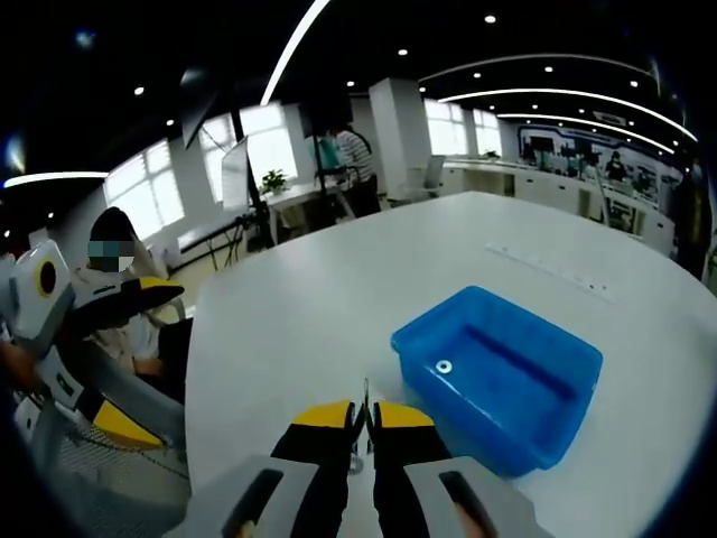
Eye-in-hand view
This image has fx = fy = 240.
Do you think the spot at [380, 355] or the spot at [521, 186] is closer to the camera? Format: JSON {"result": "spot at [380, 355]"}
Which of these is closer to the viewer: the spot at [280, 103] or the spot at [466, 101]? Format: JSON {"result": "spot at [280, 103]"}
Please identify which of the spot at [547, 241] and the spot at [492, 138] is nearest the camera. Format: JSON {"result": "spot at [547, 241]"}
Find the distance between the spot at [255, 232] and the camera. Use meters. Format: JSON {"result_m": 2.12}
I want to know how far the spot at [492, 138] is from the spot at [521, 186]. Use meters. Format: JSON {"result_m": 4.54}
